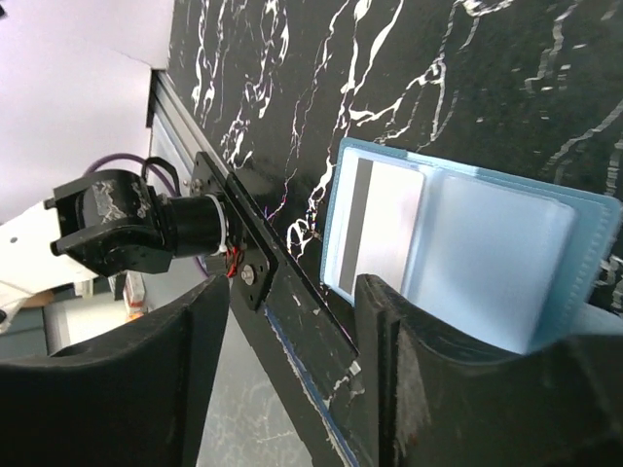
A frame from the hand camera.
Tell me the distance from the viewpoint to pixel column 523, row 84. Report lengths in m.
0.159 m
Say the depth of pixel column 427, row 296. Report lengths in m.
0.200 m
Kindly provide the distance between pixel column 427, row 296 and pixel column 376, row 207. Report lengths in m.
0.057 m
